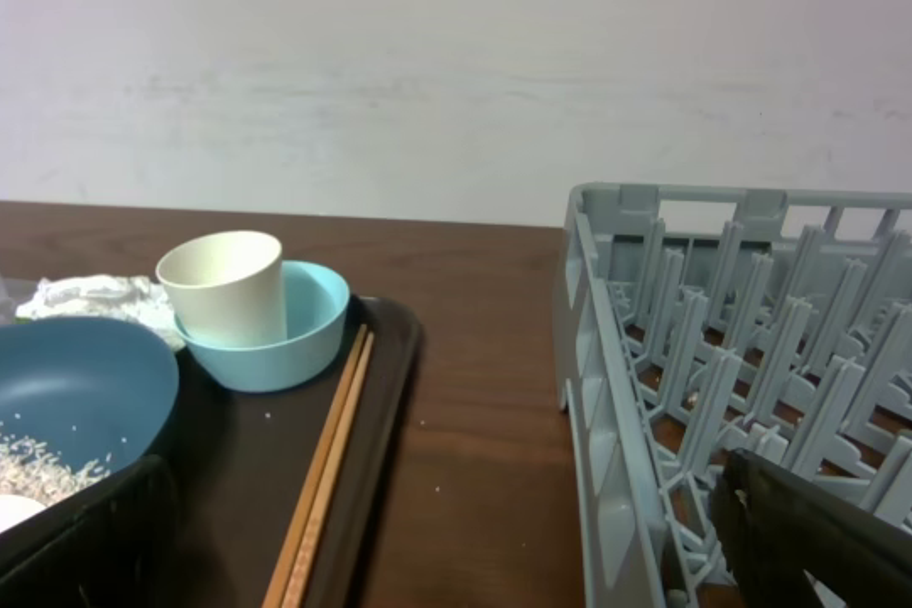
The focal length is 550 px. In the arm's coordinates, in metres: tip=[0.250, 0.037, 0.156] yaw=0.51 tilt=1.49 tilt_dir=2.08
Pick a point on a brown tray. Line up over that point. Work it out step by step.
Brown tray: pixel (230, 465)
Going straight down, the gripper lands: below the image
Error right in the image ≈ -0.124 m
Error up in the image ≈ 0.161 m
Image right, in the arm's axes = (cos(yaw), sin(yaw)) = (cos(0.51), sin(0.51)) = (0.873, 0.488)
Image up, in the arm's axes = (-sin(yaw), cos(yaw)) = (-0.488, 0.873)
Move = error right × image right + error up × image up = -0.124 × (0.873, 0.488) + 0.161 × (-0.488, 0.873) = (-0.187, 0.080) m
Target = tip + move = (0.250, 0.037) + (-0.187, 0.080) = (0.063, 0.117) m
Distance to move = √((-0.187)² + 0.080²) = 0.203 m
Lined up before moving (within 0.02 m)? 0.203 ≥ 0.02, so no
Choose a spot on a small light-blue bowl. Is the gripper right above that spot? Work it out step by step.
Small light-blue bowl: pixel (293, 343)
Going straight down, the gripper lands: below the image
Error right in the image ≈ -0.096 m
Error up in the image ≈ 0.224 m
Image right, in the arm's axes = (cos(yaw), sin(yaw)) = (cos(0.51), sin(0.51)) = (0.873, 0.488)
Image up, in the arm's axes = (-sin(yaw), cos(yaw)) = (-0.488, 0.873)
Move = error right × image right + error up × image up = -0.096 × (0.873, 0.488) + 0.224 × (-0.488, 0.873) = (-0.193, 0.149) m
Target = tip + move = (0.250, 0.037) + (-0.193, 0.149) = (0.057, 0.186) m
Distance to move = √((-0.193)² + 0.149²) = 0.244 m
Lined up (within 0.02 m)? 0.244 ≥ 0.02, so no
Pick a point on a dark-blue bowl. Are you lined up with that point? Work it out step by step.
Dark-blue bowl: pixel (61, 387)
Going straight down, the gripper lands: below the image
Error right in the image ≈ -0.247 m
Error up in the image ≈ 0.210 m
Image right, in the arm's axes = (cos(yaw), sin(yaw)) = (cos(0.51), sin(0.51)) = (0.873, 0.488)
Image up, in the arm's axes = (-sin(yaw), cos(yaw)) = (-0.488, 0.873)
Move = error right × image right + error up × image up = -0.247 × (0.873, 0.488) + 0.210 × (-0.488, 0.873) = (-0.318, 0.063) m
Target = tip + move = (0.250, 0.037) + (-0.318, 0.063) = (-0.068, 0.100) m
Distance to move = √((-0.318)² + 0.063²) = 0.324 m
Lined up (within 0.02 m)? 0.324 ≥ 0.02, so no
